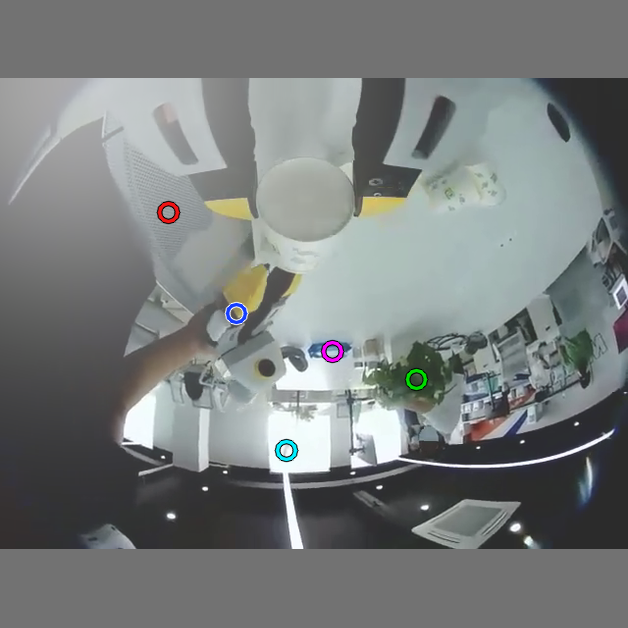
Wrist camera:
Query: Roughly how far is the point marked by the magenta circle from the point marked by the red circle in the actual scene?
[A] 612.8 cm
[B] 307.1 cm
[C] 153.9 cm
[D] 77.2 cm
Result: [D]
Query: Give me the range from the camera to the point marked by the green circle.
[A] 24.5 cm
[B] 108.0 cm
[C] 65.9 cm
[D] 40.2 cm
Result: [C]
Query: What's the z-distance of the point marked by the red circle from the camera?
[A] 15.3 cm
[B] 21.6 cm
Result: [B]
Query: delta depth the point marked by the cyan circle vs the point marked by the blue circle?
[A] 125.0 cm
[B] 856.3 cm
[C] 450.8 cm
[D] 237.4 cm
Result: [D]
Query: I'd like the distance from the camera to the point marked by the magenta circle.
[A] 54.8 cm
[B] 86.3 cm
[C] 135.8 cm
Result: [B]
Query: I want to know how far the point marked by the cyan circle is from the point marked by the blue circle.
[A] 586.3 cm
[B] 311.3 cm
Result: [B]
